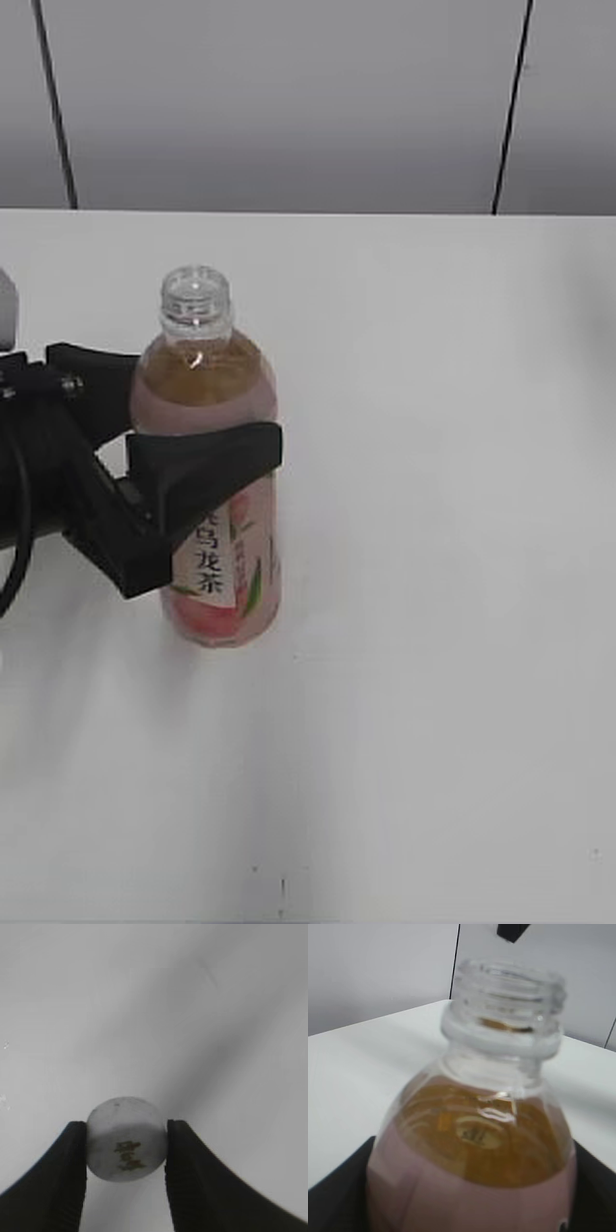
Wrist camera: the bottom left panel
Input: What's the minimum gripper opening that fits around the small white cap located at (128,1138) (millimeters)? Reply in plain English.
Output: Around 25 millimeters across.
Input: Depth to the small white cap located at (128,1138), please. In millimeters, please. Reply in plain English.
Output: Approximately 103 millimeters.
